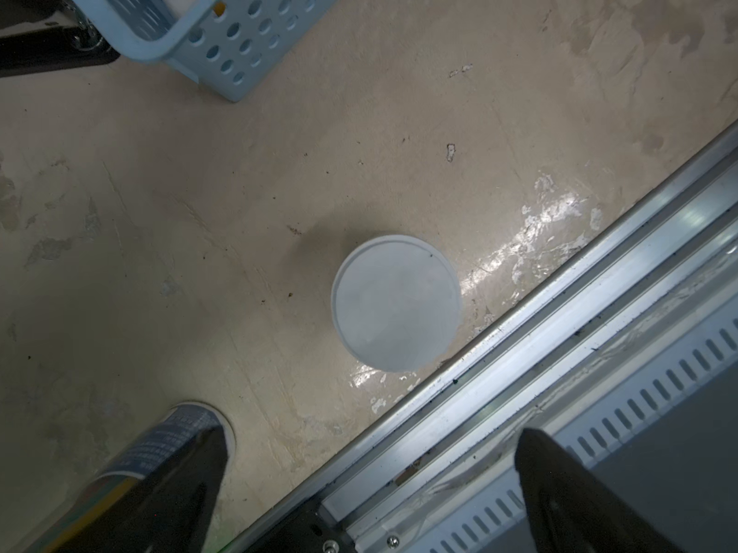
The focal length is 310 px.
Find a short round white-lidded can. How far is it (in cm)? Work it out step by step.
Location: (397, 302)
Edges: (396, 235), (396, 372)
Apparent size = 372 - 235 = 137 px
Actual size: about 6.4 cm
Distance from the camera = focal length * actual size / apparent size = 310 * 6.4 / 137 = 14.5 cm
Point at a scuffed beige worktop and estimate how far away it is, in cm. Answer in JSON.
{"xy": [138, 239], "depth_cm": 22.5}
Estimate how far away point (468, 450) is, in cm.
23.7
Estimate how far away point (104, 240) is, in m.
0.226
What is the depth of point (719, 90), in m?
0.202
